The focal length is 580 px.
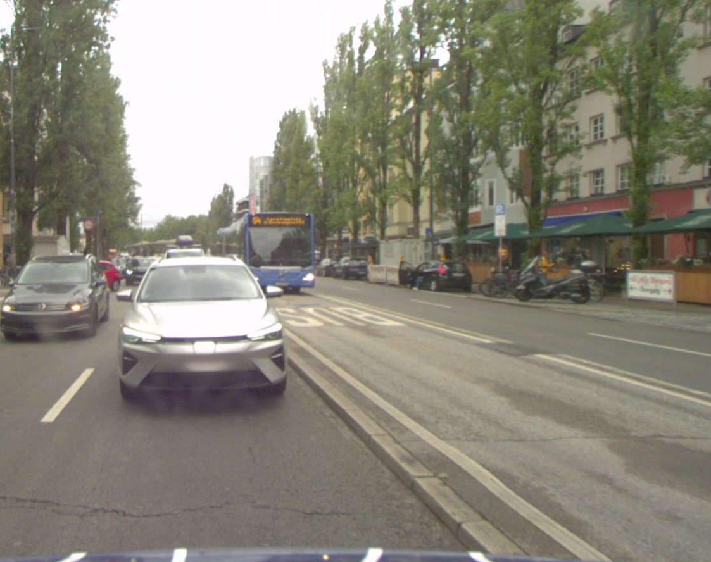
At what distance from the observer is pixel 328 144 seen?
5762cm

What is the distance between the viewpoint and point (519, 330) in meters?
14.2

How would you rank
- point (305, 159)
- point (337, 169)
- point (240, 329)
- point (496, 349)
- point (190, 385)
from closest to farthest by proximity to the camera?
point (190, 385) < point (240, 329) < point (496, 349) < point (337, 169) < point (305, 159)

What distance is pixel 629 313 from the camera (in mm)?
18458

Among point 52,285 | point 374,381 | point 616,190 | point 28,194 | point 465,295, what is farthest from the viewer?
point 616,190

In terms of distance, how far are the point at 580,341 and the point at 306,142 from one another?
70.5 meters

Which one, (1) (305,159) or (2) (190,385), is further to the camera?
(1) (305,159)

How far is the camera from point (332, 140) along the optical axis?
2434 inches

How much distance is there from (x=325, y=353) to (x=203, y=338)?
388 cm

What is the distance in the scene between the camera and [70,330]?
9.56 meters

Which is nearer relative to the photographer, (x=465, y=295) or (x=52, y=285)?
(x=52, y=285)

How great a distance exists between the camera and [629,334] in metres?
14.4

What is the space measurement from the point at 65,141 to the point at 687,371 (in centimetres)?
3077

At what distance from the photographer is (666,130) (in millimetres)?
23022

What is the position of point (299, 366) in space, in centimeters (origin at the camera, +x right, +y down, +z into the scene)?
(-84, 118, 814)

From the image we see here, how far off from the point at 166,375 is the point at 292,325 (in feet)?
23.8

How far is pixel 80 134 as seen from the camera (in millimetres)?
29424

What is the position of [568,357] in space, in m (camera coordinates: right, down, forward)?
(3.07, 1.17, 10.52)

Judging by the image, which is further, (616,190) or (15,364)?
(616,190)

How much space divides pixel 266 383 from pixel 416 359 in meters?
3.53

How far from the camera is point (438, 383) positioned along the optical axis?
7.35 metres

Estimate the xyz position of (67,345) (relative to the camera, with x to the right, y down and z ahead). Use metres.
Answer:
(-5.36, 1.24, 9.83)

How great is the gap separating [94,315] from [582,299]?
1545 cm
